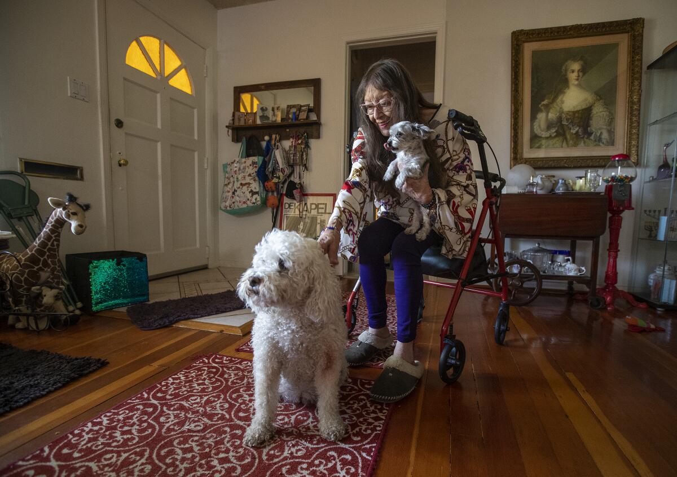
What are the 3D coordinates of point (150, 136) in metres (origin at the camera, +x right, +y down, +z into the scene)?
(-1.61, -0.88, 2.88)

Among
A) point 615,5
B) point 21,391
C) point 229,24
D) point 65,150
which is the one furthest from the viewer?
point 229,24

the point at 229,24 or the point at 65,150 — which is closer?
the point at 65,150

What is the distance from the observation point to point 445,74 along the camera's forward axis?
301cm

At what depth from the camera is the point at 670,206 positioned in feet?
7.70

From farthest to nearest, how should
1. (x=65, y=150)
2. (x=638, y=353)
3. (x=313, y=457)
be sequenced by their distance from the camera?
(x=65, y=150) → (x=638, y=353) → (x=313, y=457)

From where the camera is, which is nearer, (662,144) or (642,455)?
(642,455)

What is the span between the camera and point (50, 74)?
2094 millimetres

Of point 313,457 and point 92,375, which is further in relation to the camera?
point 92,375

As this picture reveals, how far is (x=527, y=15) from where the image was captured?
283 centimetres

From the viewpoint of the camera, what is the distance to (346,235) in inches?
51.1

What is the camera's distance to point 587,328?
190cm

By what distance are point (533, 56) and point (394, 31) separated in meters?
1.21

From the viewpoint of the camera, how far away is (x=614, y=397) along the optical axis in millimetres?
1164

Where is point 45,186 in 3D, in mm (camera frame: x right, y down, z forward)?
(-1821, -325, 2086)

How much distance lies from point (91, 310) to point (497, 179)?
7.54 feet

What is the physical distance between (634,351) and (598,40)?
2.48 m

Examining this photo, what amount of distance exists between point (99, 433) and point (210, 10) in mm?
3967

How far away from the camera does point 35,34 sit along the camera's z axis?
2004mm

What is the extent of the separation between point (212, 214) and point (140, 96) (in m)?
1.33

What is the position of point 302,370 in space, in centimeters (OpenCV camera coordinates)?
(-10, 37, 93)

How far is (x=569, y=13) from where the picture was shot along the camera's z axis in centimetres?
275

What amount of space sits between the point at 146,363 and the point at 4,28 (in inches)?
81.7
